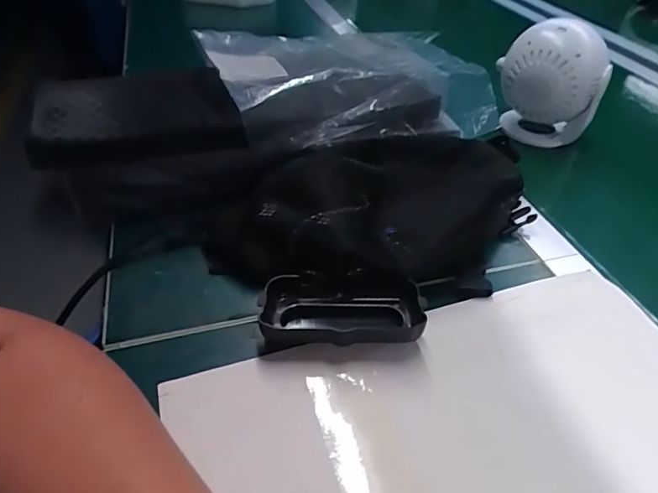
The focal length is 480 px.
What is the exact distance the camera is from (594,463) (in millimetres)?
276

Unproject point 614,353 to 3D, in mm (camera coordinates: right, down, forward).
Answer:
(203, 76, 329)

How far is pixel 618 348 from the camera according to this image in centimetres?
33.2

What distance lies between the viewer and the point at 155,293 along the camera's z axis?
0.369m

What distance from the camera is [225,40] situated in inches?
19.19

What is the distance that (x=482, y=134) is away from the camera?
1.541ft

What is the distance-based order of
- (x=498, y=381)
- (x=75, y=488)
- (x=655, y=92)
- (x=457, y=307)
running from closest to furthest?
(x=75, y=488) → (x=498, y=381) → (x=457, y=307) → (x=655, y=92)

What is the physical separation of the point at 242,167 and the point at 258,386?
0.199 metres

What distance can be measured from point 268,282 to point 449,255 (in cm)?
13.9

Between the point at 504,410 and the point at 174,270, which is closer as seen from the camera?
the point at 504,410

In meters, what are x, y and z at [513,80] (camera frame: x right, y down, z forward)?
(0.209, -0.189, 0.531)

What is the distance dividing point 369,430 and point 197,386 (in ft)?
0.368

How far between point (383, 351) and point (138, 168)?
0.248m

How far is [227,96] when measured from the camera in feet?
1.329

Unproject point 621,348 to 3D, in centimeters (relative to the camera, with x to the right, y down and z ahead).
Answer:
(21.0, 7.3, 33.2)

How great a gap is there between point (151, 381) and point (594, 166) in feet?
1.893

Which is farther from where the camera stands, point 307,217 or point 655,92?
point 655,92

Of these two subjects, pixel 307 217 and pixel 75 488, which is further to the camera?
pixel 307 217

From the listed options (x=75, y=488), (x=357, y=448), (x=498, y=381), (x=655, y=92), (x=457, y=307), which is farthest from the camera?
(x=655, y=92)

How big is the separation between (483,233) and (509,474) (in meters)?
0.187

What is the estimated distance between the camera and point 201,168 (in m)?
0.423

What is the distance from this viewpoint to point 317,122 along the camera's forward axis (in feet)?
1.382

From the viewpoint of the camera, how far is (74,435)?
0.744ft
